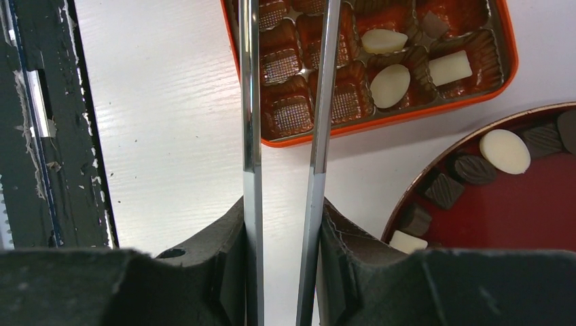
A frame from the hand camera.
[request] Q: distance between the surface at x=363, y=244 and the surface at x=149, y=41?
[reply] 29 cm
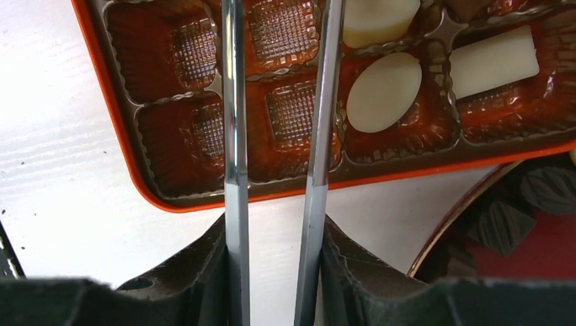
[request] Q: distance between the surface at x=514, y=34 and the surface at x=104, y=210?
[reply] 24 cm
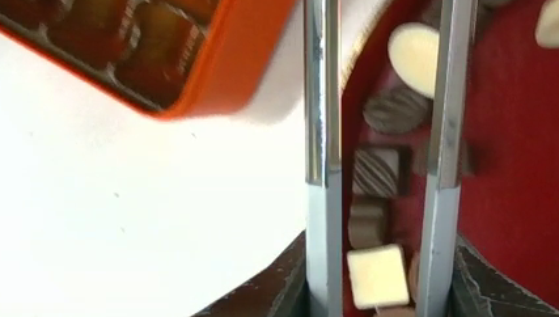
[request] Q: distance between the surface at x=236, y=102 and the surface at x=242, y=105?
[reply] 1 cm
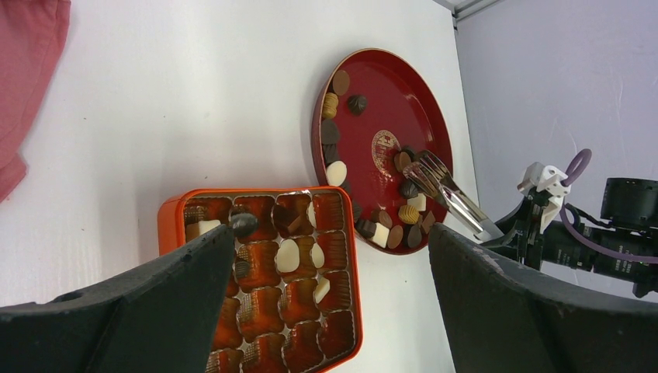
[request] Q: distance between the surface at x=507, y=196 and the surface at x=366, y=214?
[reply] 44 cm
